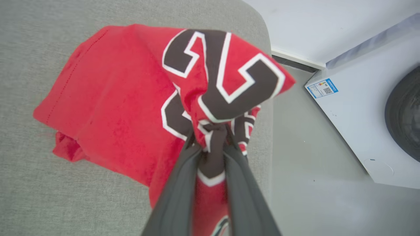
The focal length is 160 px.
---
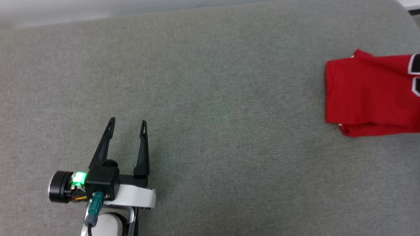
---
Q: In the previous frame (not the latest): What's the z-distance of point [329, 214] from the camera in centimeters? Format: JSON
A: {"value_cm": 80.2}
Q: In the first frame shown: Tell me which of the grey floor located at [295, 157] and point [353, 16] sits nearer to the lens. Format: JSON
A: {"value": "point [353, 16]"}
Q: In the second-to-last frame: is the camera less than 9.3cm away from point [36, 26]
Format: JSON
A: {"value": false}
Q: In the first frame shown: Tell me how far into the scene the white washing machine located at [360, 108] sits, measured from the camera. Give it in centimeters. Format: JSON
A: {"value_cm": 73.5}
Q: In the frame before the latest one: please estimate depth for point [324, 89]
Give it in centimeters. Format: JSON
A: {"value_cm": 79.6}
